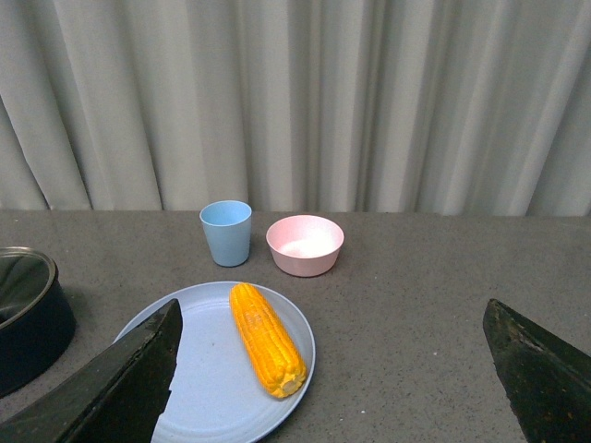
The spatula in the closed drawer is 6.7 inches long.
**Question:** The corn at (x=266, y=337) is how far from the camera?
**Answer:** 387 millimeters

**Question:** So how far away from us is the plate at (x=208, y=368) in this picture?
**Answer:** 408 millimeters

**Question:** How far back from the lens is the spot at (x=292, y=414)?
**Answer:** 364 millimeters

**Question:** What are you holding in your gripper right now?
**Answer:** Nothing

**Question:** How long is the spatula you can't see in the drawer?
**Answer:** The spatula is 6.7 inches long.

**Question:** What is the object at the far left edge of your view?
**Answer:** It is a dark, round container with an open top, partly cut off by the edge of the picture.

**Question:** How far does the spot at (x=288, y=380) lie from the point of view of this shot?
**Answer:** 357 millimeters

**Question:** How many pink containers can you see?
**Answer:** Just one

